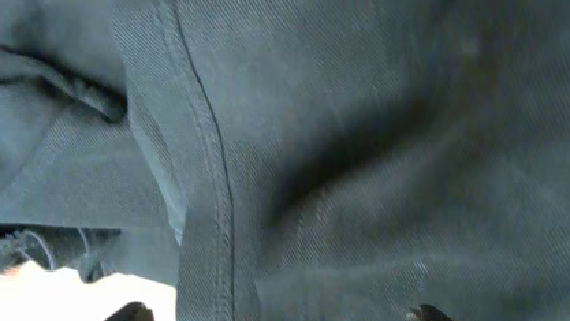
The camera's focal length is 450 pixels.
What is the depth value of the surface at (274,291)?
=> 14.3 centimeters
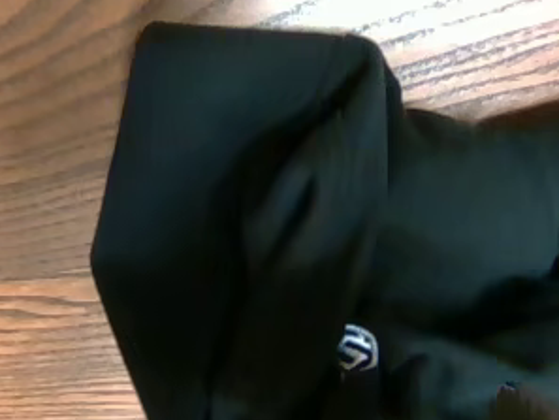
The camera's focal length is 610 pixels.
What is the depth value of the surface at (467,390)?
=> 22.5 centimeters
